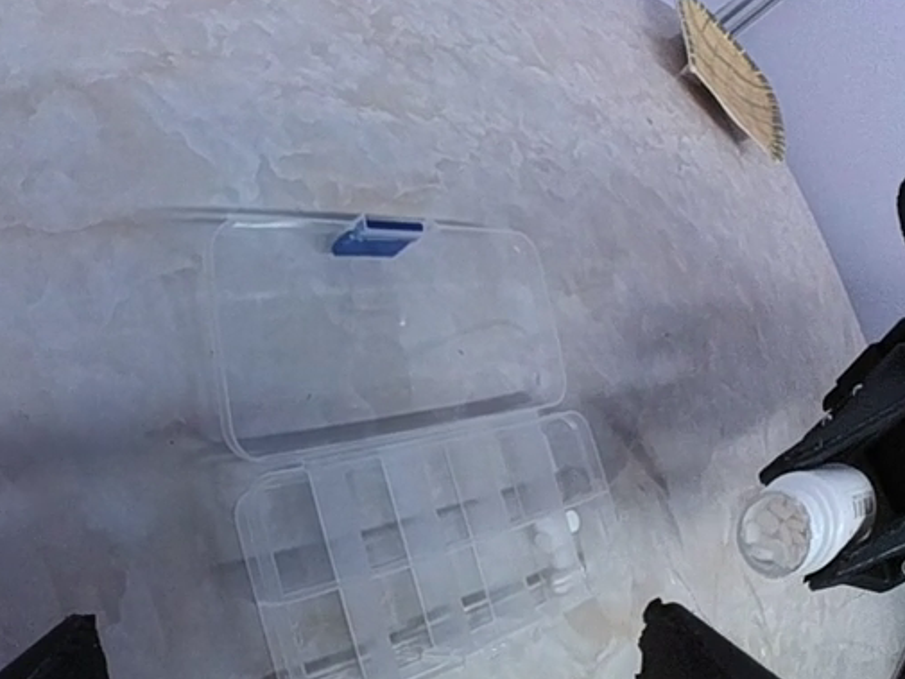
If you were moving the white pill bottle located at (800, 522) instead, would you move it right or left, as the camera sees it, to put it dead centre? Left.
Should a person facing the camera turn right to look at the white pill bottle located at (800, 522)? No.
